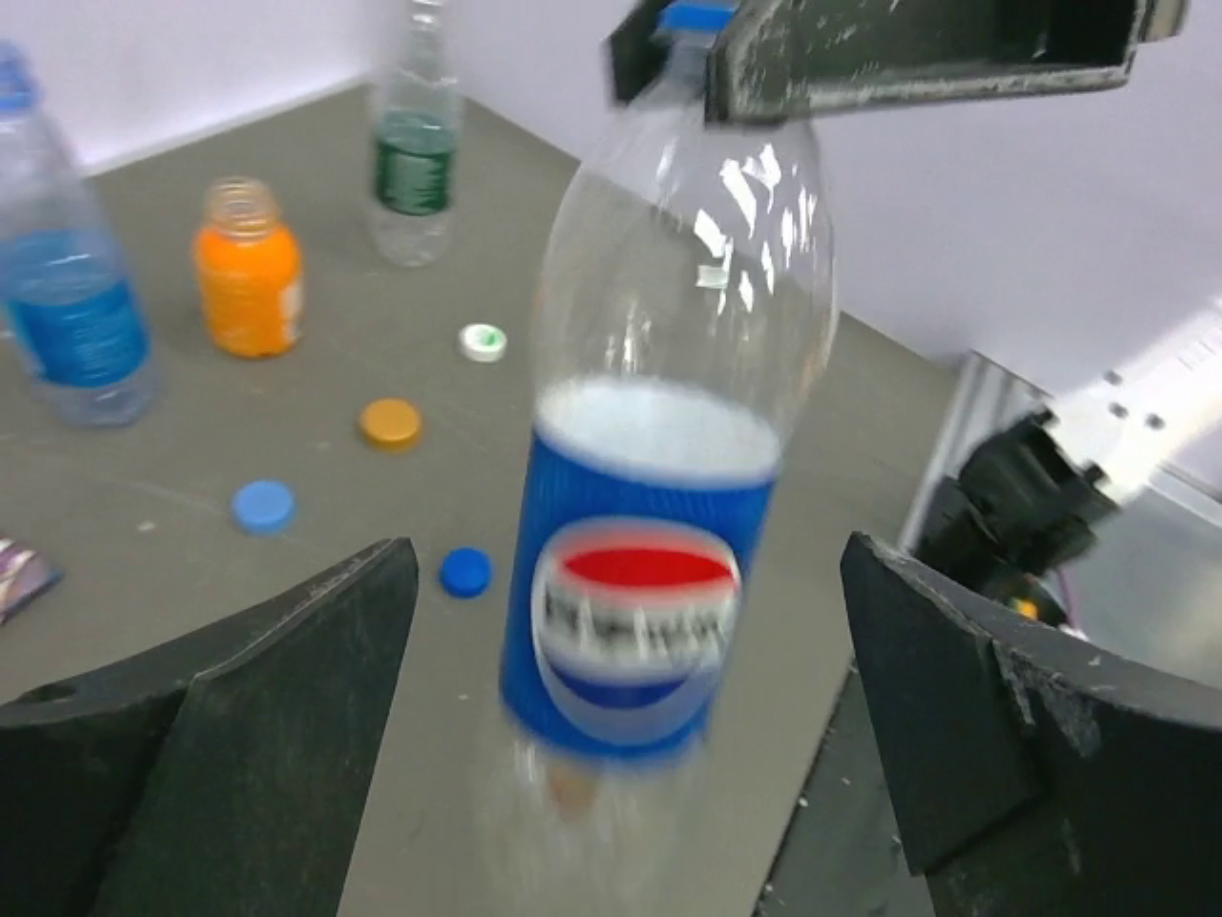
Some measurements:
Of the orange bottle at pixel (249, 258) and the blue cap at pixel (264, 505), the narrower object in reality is the blue cap.
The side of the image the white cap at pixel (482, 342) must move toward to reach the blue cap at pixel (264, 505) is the left.
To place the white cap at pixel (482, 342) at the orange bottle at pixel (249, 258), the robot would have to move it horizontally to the left in the image.
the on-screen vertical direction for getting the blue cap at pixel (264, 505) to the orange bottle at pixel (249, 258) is up
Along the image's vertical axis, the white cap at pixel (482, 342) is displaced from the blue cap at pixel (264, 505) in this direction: up.
